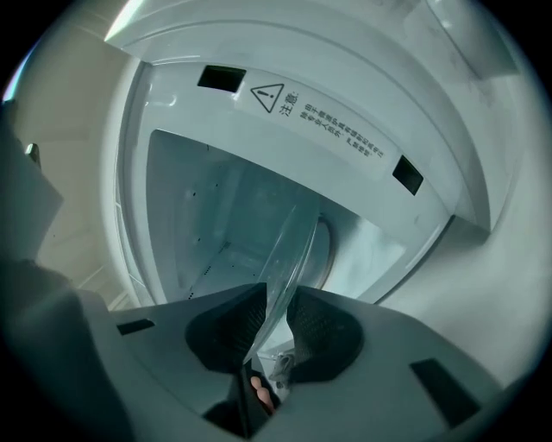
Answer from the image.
Is pixel (219, 308) less than 3 centimetres away from where the picture was taken?
No

Is it the case that pixel (236, 299) lies farther from the camera than pixel (343, 272)?
No

Depth order question: does pixel (368, 242) come after pixel (257, 268) going away from the camera?
No

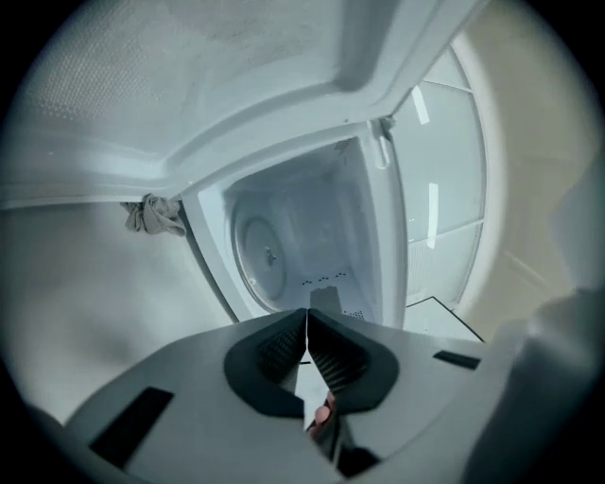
Is pixel (387, 359) less than 1.9 centimetres away from where the picture was taken?
No

Is it the case that pixel (201, 157) lies farther from the camera than pixel (387, 198)?
No

Depth order question: does pixel (184, 195) come after pixel (190, 167) going away from the camera?
Yes

